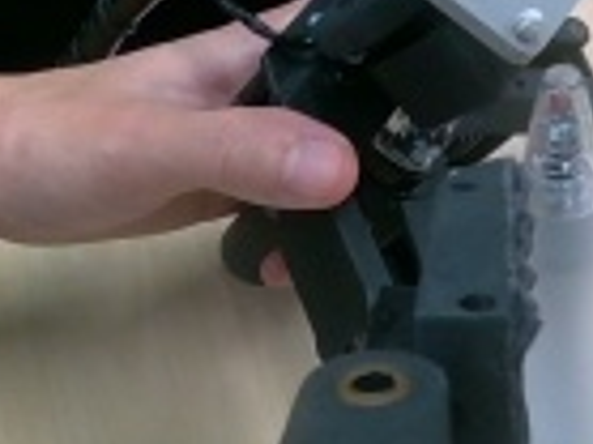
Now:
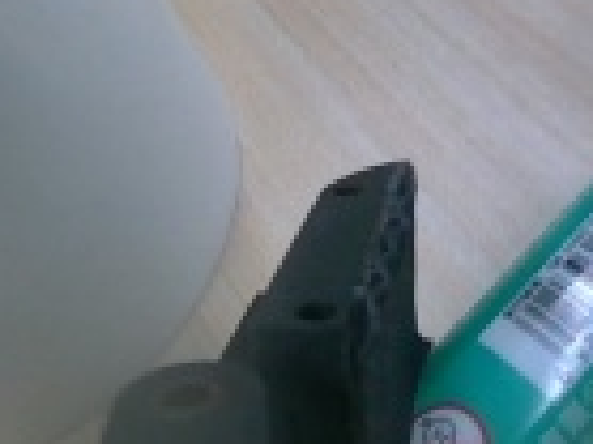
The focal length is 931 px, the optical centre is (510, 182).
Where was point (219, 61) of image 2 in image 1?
out of view
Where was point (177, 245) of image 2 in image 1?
out of view
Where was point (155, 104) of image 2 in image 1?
out of view
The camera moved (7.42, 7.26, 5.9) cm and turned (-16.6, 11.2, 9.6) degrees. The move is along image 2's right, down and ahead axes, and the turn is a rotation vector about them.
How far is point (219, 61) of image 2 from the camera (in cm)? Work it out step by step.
Same point in image 1: out of view, so can't triangulate
Depth ≈ 15.8 cm
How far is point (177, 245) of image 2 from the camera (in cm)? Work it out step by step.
Same point in image 1: out of view, so can't triangulate
Depth ≈ 12.6 cm
